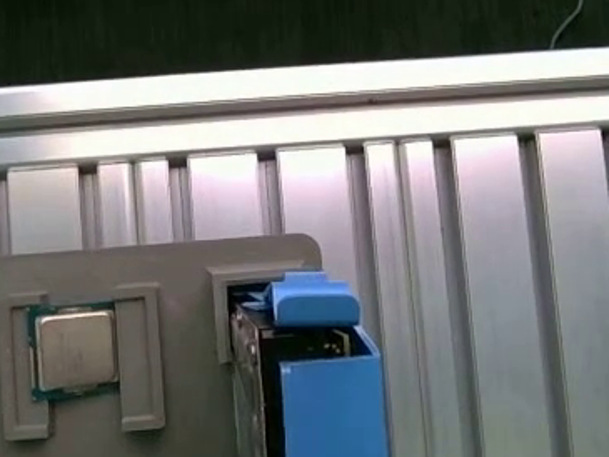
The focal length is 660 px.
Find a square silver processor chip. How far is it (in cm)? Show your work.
Location: (72, 339)
Edge pixels: (73, 311), (77, 391)
Span in the image = √((77 − 73)² + (391 − 311)²) = 80 px
Actual span ≈ 3.2 cm
Distance from the camera = focal length × actual span ÷ span in the image = 660 × 3.2 ÷ 80 = 26.4 cm
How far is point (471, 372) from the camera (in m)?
0.290
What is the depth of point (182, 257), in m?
0.280
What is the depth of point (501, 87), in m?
0.300
